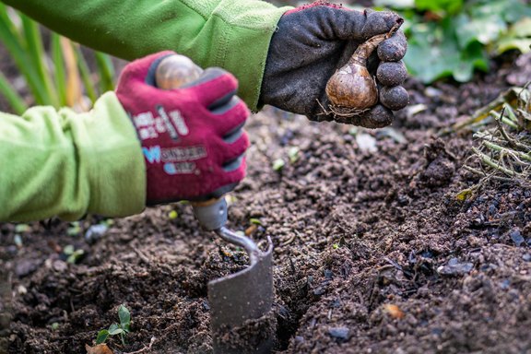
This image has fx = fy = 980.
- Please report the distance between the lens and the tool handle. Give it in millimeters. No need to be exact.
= 669
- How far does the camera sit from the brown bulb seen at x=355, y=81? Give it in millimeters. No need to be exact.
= 765
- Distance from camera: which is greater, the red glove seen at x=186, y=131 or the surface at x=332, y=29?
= surface at x=332, y=29
